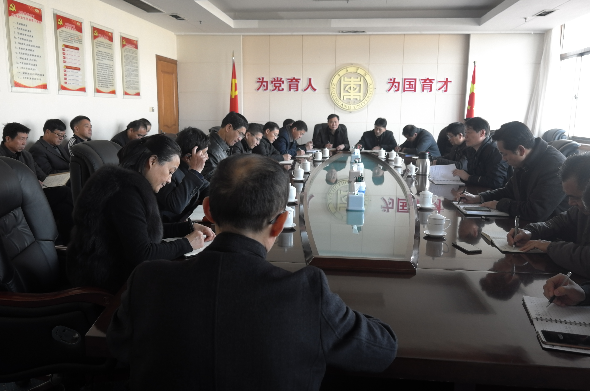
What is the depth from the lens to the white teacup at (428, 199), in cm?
297.0
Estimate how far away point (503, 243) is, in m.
2.103
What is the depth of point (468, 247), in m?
2.166
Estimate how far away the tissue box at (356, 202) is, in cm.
283.4
